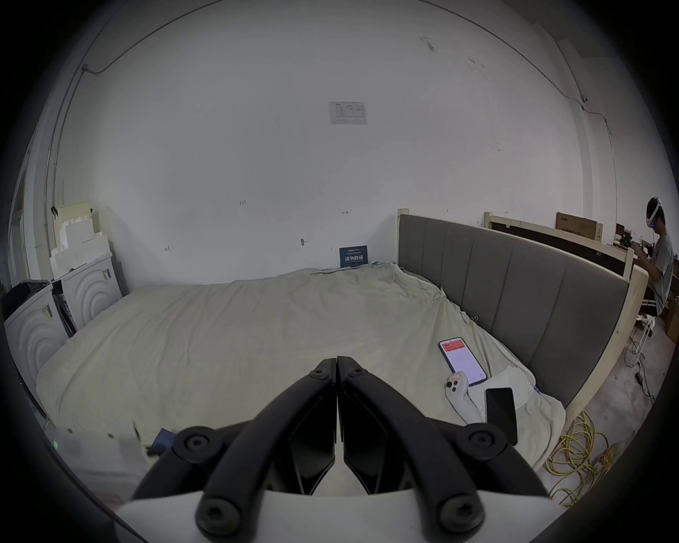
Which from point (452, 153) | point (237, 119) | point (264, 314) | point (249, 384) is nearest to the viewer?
point (249, 384)

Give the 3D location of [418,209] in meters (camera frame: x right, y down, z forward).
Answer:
(0.524, -0.413, 1.227)

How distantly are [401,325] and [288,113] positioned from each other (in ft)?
4.121

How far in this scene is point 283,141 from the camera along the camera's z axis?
98.2 centimetres

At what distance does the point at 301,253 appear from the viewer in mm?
1215

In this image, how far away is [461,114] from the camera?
3.334 feet

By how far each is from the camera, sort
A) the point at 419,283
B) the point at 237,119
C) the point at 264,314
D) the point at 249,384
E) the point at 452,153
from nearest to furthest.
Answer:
1. the point at 249,384
2. the point at 264,314
3. the point at 419,283
4. the point at 237,119
5. the point at 452,153

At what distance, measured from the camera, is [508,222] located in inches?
43.85

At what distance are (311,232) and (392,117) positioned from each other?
3.026ft

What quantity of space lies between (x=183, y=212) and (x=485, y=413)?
164.7 centimetres

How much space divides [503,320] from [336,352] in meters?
0.469

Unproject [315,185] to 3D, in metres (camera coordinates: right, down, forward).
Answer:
(-0.143, -0.505, 1.097)

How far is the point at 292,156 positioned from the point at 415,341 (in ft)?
3.644

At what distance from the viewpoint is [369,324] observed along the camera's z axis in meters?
0.627

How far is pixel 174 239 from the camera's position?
104.8 cm

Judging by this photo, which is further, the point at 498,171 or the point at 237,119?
the point at 498,171

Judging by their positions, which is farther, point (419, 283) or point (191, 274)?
point (191, 274)

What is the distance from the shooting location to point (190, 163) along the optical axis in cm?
91.4

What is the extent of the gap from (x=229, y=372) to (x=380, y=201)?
115.5cm

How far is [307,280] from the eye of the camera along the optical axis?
1047 mm

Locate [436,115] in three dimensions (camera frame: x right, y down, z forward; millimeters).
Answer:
(673, -1096, 1014)

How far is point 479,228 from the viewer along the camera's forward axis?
1.713 ft

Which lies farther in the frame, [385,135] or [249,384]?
[385,135]
